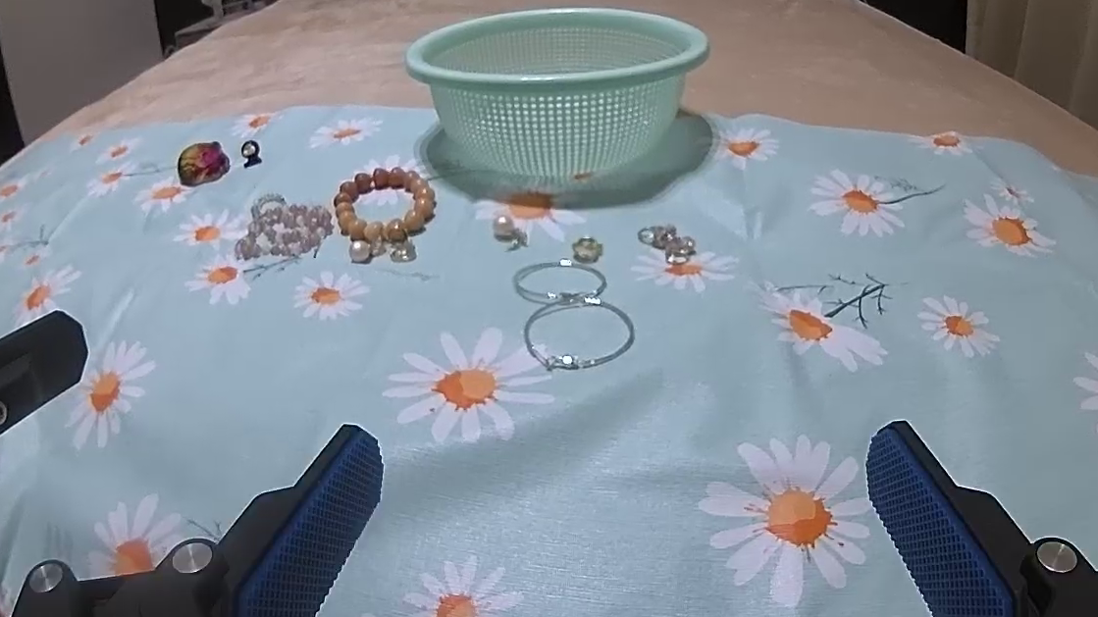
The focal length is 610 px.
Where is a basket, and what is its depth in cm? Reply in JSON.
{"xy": [549, 96], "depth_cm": 31.9}
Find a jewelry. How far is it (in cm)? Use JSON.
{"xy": [533, 295], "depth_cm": 28.0}
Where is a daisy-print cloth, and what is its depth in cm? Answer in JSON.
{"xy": [626, 588], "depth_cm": 16.6}
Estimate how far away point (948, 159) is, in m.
0.40
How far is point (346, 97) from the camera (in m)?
0.52
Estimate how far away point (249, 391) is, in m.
0.21
